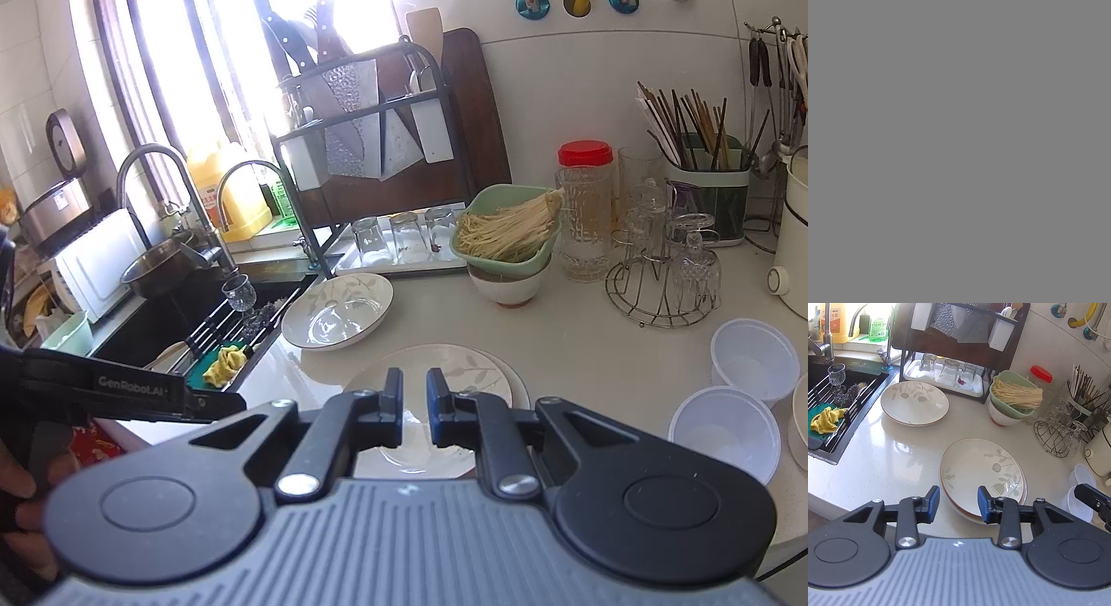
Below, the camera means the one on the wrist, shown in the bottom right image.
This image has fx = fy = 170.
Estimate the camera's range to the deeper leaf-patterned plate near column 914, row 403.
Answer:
About 47.3 centimeters.
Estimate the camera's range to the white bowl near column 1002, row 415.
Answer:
About 45.7 centimeters.
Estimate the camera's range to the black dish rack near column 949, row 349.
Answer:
About 49.3 centimeters.
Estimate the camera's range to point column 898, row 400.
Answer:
About 45.6 centimeters.
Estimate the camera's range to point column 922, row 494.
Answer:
About 33.3 centimeters.
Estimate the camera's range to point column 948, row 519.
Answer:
About 31.8 centimeters.
